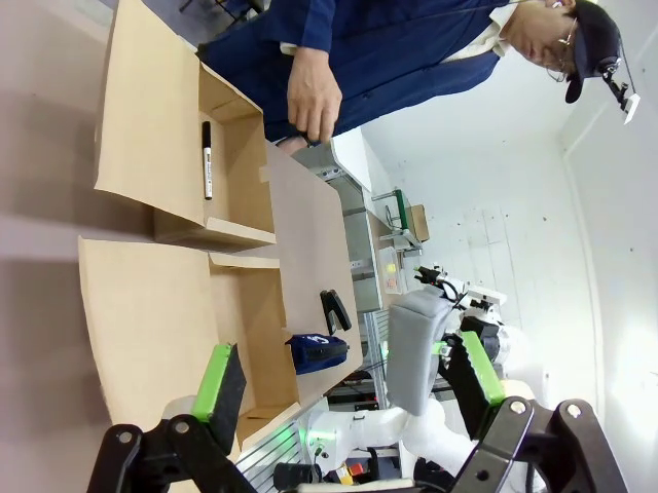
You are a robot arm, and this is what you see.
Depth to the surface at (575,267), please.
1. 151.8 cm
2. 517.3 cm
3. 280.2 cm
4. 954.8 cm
3
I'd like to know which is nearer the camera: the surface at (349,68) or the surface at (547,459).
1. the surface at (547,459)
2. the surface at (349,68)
1
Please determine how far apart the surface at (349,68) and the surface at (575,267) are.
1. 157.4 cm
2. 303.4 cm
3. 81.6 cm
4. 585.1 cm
2
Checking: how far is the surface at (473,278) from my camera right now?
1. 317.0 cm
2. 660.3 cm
1
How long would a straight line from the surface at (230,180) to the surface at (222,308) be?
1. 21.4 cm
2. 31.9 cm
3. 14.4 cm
1
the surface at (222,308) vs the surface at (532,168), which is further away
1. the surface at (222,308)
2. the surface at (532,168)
2
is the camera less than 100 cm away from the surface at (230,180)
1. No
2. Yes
2
